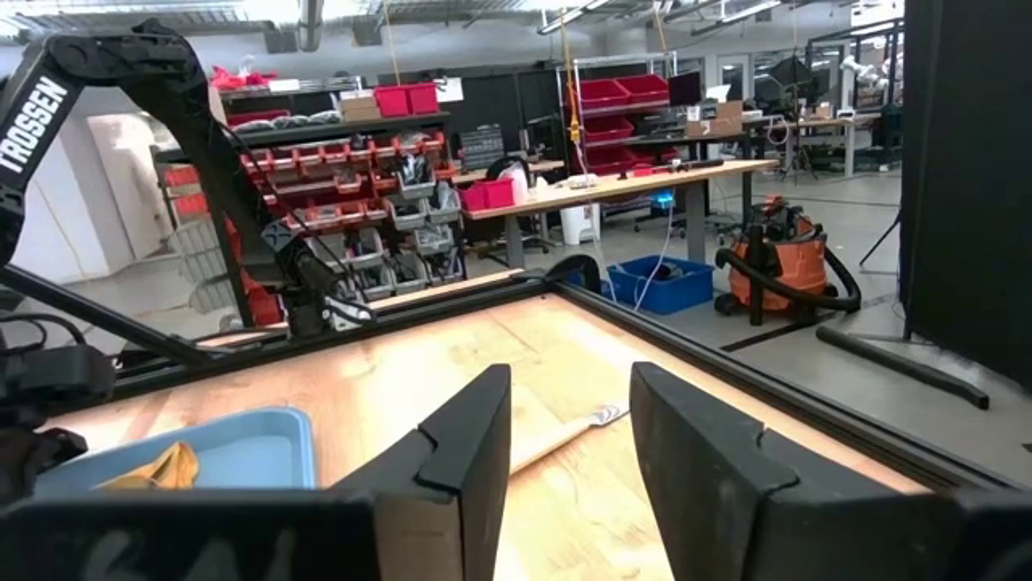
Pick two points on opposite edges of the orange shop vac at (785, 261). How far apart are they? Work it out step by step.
Physical size ≈ 54.5 cm
Opposite edges: (782, 197), (788, 311)
Size in pixels = √((788 - 782)² + (311 - 197)²) = 114 px
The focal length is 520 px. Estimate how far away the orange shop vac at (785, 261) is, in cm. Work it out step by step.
Depth = focal length · physical size / size in pixels = 520 · 54.5 / 114 = 248.6 cm
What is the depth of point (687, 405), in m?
0.082
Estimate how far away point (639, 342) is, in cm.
60.6
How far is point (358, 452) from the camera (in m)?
0.462
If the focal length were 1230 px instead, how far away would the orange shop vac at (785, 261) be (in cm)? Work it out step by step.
Depth = focal length · physical size / size in pixels = 1230 · 54.5 / 114 = 588.0 cm
